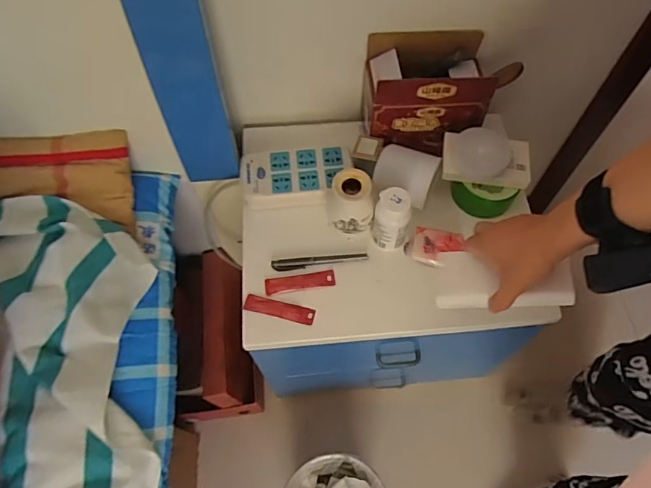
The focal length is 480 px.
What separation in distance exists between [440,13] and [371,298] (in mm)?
410

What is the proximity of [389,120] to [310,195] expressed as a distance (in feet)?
0.526

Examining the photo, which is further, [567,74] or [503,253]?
[567,74]

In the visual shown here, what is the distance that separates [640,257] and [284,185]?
1.571ft

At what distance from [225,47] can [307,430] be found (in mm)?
833

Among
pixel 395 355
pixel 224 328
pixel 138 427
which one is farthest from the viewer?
pixel 224 328

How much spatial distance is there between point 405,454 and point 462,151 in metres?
0.761

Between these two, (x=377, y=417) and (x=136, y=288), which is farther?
(x=377, y=417)

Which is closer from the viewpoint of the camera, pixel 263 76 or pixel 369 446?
pixel 263 76

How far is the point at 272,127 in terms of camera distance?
814mm

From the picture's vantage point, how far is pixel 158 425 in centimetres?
61.4

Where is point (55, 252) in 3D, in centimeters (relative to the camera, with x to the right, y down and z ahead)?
(-33.4, 1.1, 62.8)

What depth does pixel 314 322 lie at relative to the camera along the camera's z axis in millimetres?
662

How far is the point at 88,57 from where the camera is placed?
25.64 inches

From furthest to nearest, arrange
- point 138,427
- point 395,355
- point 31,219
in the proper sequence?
point 395,355 → point 31,219 → point 138,427

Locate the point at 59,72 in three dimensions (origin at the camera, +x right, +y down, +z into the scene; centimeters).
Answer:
(-34.7, -22.5, 66.1)

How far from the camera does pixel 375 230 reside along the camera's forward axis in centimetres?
70.1

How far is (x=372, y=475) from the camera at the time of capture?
2.685 ft

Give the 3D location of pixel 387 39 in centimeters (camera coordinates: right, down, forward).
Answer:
(9.1, -29.6, 69.7)

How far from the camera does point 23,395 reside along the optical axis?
58.8 centimetres

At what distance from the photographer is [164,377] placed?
25.08 inches

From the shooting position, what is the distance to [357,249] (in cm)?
71.2

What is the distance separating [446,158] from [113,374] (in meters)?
0.518
